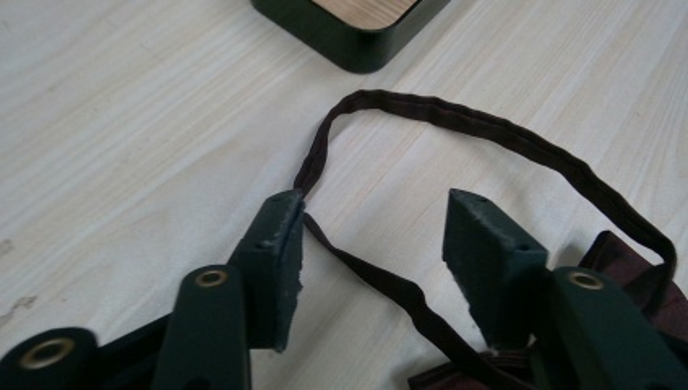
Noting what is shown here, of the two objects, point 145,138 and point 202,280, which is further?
point 145,138

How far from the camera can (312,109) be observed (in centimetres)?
18.2

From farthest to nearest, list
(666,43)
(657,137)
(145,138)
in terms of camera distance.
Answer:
(666,43) > (657,137) > (145,138)

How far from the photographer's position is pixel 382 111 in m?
0.185

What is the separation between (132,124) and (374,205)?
124mm

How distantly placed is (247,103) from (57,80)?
9.6cm

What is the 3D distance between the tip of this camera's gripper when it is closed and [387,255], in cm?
4.8

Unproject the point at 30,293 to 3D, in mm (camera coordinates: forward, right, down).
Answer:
(139, -125, 39)

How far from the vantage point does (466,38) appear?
209mm

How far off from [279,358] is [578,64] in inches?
9.04

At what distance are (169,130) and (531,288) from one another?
166 millimetres

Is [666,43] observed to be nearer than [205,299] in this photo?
No

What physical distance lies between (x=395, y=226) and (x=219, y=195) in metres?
0.081

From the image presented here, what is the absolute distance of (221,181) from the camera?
16.3 centimetres

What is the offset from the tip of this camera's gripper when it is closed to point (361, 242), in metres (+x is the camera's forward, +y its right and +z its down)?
(0.045, -0.002, 0.014)

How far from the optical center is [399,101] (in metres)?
0.180

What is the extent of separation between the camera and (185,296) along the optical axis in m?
0.063

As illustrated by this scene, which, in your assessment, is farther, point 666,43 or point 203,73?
point 666,43

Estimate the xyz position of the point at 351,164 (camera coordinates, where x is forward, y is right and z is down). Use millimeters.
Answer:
(172, 3, -15)

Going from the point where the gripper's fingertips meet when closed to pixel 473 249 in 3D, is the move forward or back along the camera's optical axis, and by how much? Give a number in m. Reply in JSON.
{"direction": "back", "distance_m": 0.029}

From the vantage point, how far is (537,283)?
0.071m

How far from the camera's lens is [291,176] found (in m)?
0.167

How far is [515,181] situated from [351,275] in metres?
0.096

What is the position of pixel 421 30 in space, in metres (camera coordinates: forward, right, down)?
(0.207, 0.045, -0.097)

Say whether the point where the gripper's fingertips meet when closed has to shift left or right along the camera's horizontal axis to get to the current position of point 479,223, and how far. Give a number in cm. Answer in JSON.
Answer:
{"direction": "right", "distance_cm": 2.2}

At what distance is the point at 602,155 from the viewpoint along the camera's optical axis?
0.612 feet

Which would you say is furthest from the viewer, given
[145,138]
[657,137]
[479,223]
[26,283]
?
[657,137]
